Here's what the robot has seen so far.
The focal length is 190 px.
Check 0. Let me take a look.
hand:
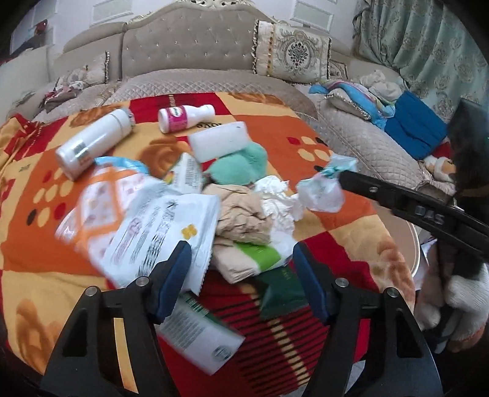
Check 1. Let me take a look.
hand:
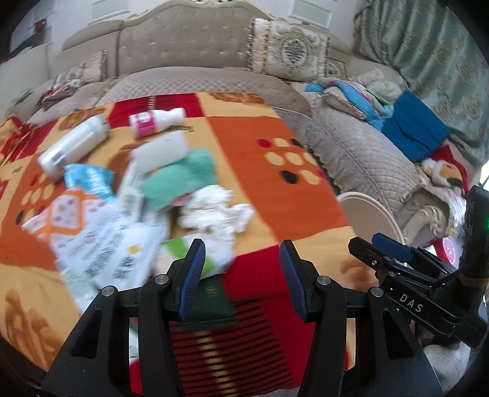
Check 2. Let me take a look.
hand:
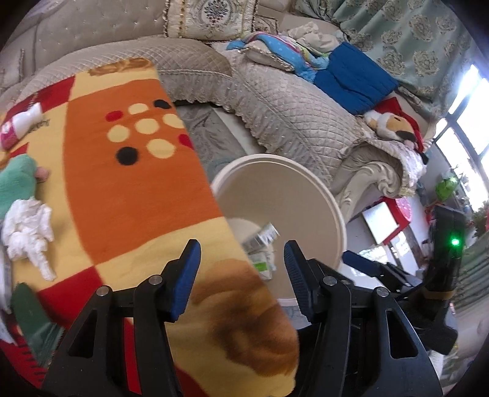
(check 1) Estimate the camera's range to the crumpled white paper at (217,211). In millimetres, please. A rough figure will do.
205

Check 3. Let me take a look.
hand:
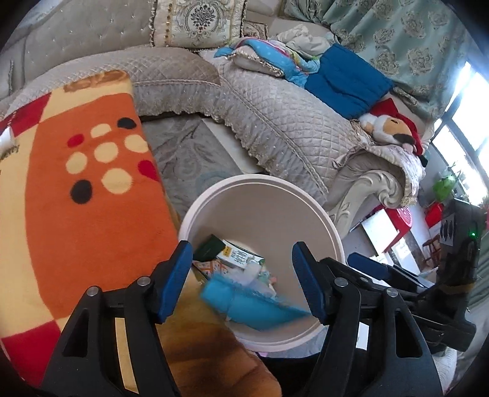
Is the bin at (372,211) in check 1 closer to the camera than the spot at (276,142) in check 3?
Yes.

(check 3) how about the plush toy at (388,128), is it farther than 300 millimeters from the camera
Yes.

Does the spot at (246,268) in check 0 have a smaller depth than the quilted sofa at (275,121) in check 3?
Yes.

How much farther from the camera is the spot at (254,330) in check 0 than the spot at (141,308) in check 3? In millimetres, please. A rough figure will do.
87

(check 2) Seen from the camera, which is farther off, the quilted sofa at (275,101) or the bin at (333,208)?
quilted sofa

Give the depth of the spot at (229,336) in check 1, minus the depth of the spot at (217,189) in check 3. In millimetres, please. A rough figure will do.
-118

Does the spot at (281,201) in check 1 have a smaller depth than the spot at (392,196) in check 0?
No.

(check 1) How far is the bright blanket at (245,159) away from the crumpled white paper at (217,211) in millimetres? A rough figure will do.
144

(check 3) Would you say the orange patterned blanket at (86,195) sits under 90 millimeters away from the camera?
No.

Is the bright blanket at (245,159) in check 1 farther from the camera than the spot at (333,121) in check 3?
No.

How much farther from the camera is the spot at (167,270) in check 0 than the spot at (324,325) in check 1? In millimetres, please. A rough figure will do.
33

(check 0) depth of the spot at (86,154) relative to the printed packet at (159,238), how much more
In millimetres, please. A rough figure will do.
102

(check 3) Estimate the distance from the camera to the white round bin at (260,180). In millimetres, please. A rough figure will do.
307

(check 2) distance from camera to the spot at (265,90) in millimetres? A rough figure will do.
800

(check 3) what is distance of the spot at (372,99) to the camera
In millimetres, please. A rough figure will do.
690

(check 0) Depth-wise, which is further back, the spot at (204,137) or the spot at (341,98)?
spot at (341,98)

